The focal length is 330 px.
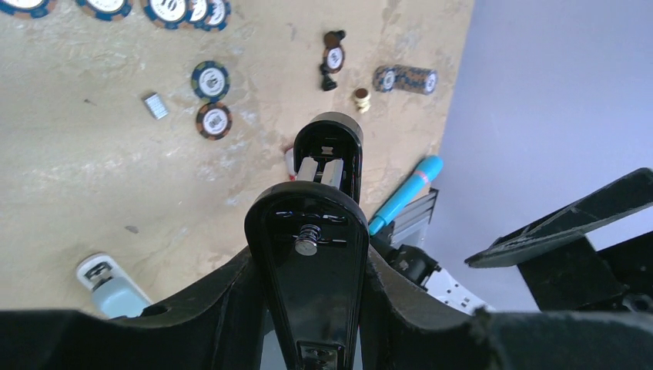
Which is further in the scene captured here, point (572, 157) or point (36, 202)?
point (572, 157)

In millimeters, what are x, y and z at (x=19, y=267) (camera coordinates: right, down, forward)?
(-254, 64, 267)

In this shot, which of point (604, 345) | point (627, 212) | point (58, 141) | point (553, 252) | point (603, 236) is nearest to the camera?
point (604, 345)

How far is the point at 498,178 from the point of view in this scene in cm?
73.6

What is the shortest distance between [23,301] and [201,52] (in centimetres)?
26.5

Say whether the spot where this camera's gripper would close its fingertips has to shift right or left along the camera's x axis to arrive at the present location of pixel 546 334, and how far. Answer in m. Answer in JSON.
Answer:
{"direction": "right", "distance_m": 0.029}

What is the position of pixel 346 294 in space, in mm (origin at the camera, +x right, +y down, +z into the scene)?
(5, 37, 114)

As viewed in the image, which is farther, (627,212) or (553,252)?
(553,252)

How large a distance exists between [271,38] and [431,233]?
692 mm

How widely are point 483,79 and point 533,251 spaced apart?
1.971 ft

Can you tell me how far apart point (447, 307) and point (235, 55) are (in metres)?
0.333

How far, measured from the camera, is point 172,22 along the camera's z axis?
0.916ft

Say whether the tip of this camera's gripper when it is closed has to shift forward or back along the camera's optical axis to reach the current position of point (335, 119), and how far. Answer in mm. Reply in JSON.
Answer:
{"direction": "back", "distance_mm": 18}

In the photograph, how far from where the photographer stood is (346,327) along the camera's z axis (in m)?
0.128

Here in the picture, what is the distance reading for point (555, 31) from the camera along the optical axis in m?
0.607

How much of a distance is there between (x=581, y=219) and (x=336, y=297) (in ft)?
0.575

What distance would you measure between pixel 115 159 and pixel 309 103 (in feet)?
0.766

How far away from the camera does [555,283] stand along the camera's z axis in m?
0.226

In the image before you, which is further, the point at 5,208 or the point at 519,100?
the point at 519,100

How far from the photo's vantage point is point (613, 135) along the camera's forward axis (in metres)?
0.584

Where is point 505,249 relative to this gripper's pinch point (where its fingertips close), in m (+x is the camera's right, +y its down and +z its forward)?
(0.112, 0.012, 0.049)

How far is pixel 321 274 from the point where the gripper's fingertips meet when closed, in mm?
40

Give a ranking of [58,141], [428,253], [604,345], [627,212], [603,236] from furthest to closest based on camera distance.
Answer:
[428,253]
[603,236]
[58,141]
[627,212]
[604,345]

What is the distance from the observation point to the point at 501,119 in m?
0.703

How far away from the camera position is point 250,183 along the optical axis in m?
0.412

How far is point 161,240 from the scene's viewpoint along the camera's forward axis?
1.148ft

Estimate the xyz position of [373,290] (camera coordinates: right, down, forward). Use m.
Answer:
(0.011, 0.027, 0.089)
